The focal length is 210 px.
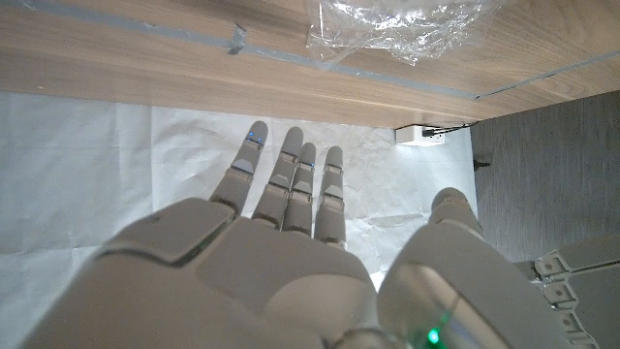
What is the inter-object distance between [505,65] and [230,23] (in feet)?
1.195

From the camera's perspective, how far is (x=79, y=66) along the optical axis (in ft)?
0.910

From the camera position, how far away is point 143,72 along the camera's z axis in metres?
0.296

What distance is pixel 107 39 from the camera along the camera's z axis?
22.5 centimetres

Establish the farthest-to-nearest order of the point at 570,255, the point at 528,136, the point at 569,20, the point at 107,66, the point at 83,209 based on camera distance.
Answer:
1. the point at 528,136
2. the point at 83,209
3. the point at 107,66
4. the point at 569,20
5. the point at 570,255

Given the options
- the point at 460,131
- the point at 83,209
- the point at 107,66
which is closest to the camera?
the point at 107,66

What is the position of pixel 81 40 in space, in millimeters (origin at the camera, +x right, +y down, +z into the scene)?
(-245, -138, 227)

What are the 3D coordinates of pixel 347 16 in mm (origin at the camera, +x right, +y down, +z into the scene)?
(30, -138, 195)

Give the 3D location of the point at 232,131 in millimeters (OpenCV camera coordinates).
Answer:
(-184, -107, 489)

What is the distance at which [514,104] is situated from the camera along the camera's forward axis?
1.577 ft

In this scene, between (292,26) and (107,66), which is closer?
(292,26)

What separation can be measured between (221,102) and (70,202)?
30.7cm

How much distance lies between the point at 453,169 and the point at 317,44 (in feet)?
2.425

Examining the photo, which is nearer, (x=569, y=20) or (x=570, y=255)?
(x=570, y=255)

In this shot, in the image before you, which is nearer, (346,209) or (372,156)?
(346,209)

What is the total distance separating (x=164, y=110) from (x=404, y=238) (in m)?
0.653

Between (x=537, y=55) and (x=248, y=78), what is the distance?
15.31 inches

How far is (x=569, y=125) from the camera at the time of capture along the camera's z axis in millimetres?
1263

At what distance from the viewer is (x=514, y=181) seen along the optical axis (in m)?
1.509

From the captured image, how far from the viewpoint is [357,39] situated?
0.737ft

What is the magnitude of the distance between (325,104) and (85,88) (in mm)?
400

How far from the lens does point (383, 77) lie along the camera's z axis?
0.326 meters

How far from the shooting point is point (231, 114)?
493mm
